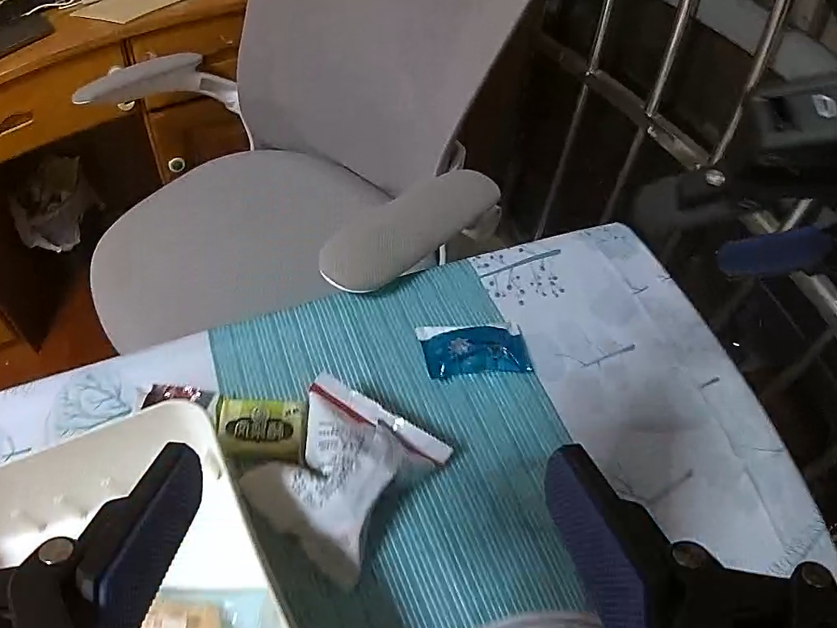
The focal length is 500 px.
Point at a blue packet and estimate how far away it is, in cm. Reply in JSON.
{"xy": [477, 349], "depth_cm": 35.8}
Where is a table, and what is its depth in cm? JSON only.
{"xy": [654, 402], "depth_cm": 34.9}
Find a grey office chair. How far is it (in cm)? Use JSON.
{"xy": [372, 111], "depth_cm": 62.2}
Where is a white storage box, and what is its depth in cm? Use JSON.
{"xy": [65, 499], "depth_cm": 26.1}
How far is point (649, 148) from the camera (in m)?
0.549
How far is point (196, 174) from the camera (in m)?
0.803
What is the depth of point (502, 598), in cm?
26.2
